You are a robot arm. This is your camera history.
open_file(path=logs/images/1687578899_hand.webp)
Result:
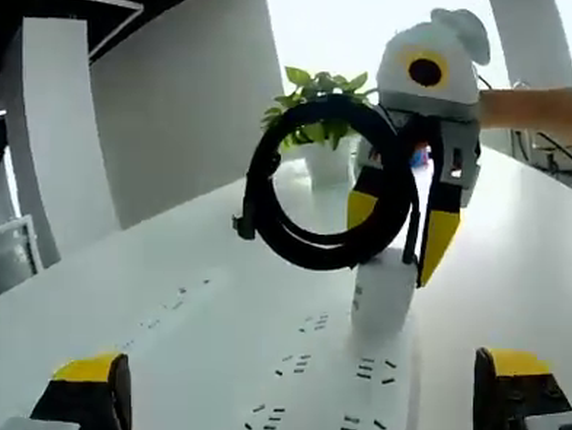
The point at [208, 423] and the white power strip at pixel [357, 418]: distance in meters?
About 0.10 meters, straight-line.
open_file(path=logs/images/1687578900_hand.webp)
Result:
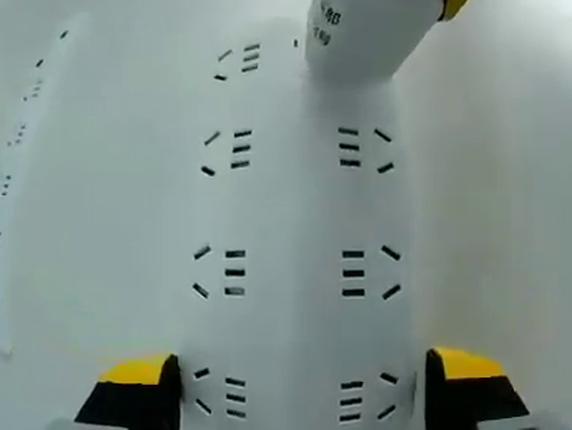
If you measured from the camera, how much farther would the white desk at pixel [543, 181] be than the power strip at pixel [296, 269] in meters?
Something like 0.03 meters.
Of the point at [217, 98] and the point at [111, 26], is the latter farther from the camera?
Yes.
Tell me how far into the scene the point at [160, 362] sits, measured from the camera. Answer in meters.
Its depth is about 0.09 meters.
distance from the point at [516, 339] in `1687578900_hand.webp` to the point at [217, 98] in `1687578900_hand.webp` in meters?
~0.18 meters
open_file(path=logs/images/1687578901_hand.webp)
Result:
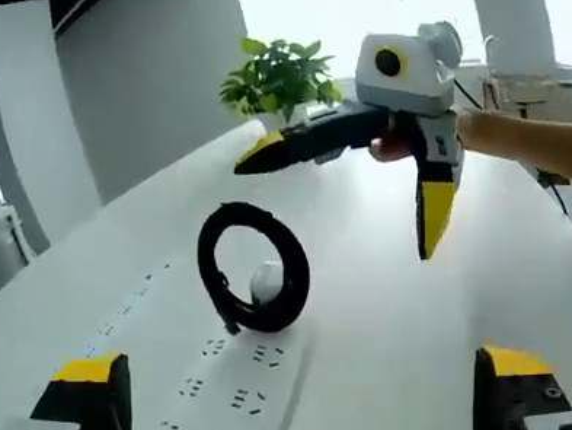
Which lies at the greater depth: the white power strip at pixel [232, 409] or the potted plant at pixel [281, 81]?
The potted plant, it's more distant.
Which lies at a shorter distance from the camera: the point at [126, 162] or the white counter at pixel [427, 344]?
The white counter at pixel [427, 344] is in front.
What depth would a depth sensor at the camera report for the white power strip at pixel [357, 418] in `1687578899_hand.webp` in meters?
0.13 meters.
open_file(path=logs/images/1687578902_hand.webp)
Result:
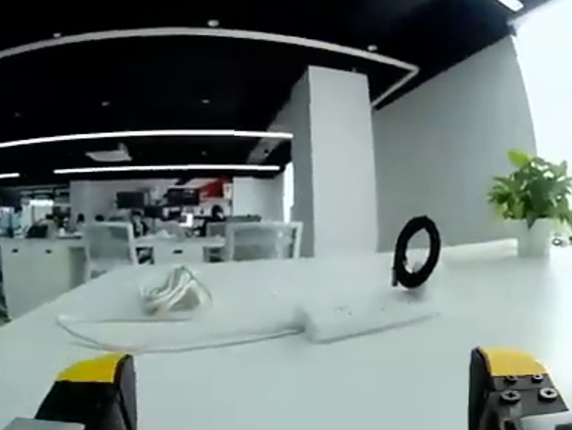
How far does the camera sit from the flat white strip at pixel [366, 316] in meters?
I'd say 0.35 meters.
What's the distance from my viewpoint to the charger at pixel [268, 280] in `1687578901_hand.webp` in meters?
It's roughly 0.24 meters from the lens.
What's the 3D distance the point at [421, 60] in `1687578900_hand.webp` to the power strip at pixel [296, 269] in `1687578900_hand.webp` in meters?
I get 0.14 meters.
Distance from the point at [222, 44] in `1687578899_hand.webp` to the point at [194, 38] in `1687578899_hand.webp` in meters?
~0.32 meters
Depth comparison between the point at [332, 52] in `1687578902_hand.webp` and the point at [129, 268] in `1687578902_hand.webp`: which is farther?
The point at [332, 52] in `1687578902_hand.webp` sits farther back.
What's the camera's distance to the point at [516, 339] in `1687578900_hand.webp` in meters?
It's about 0.12 meters away.
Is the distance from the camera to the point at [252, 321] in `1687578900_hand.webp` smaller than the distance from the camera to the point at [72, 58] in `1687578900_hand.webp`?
Yes.
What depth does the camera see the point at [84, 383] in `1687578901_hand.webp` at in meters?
0.07 meters or so.
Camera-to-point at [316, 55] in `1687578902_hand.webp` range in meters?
I'd say 3.22 meters.
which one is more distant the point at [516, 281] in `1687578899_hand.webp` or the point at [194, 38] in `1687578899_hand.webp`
The point at [194, 38] in `1687578899_hand.webp`.
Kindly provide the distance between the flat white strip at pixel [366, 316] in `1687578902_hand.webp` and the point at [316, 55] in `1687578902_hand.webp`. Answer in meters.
The distance is about 3.48 meters.
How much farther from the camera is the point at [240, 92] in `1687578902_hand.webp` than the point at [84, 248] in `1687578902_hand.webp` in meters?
I'd say 1.89 meters.
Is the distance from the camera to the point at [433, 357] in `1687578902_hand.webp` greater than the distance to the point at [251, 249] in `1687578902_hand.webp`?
No.
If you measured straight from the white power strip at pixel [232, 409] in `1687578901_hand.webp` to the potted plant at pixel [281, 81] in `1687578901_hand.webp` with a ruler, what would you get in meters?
My estimate is 0.82 meters.
